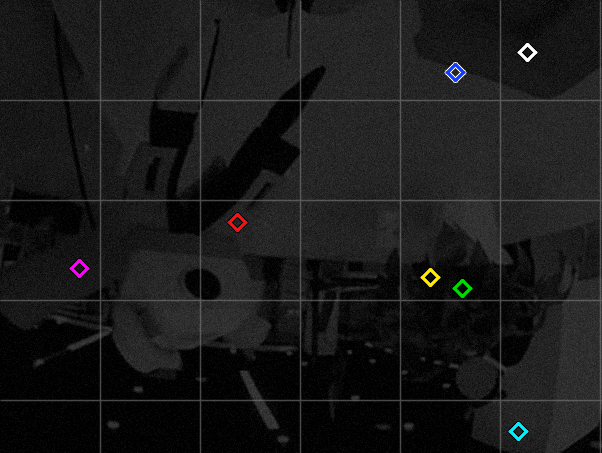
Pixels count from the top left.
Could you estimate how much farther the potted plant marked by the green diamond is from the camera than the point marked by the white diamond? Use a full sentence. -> Seen from the camera, the potted plant marked by the green diamond lies further off than the point marked by the white diamond by about 35.4 centimeters.
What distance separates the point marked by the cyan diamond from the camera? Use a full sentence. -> The range from the camera to the point marked by the cyan diamond is 249.6 centimeters.
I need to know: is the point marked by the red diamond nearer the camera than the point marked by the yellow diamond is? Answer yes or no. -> Yes
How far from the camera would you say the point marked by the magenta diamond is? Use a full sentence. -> The point marked by the magenta diamond appears at a camera distance of 25.4 centimeters.
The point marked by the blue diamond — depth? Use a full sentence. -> The point marked by the blue diamond sits 26.7 centimeters from the camera.
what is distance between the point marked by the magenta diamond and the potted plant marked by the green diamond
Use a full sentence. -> A string stretched from the point marked by the magenta diamond to the potted plant marked by the green diamond would measure 53.9 centimeters.
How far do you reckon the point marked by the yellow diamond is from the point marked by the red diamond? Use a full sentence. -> In the real scene, the point marked by the yellow diamond and the point marked by the red diamond are separated by 44.6 centimeters, point to point.
